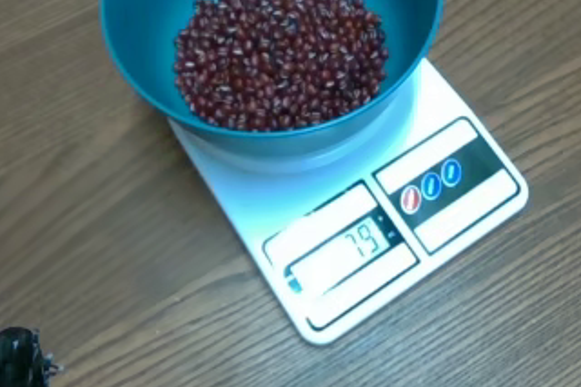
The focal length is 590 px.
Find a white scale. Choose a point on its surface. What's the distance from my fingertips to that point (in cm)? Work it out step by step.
Where the fingertips would meet: at (326, 362), depth ≈ 9.5 cm
White scale: at (356, 217), depth ≈ 32.7 cm
Forward = object depth - fingertip depth = 32.7 - 9.5 = 23.2 cm
Right of the fingertips ≈ 1.4 cm
Down from the fingertips ≈ 0.1 cm
Distance = √(forward² + right² + down²) = √(23.2² + 1.4² + 0.1²) = 23.2 cm
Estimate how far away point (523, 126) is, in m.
0.371
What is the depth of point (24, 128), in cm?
37.6
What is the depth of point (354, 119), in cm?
27.4
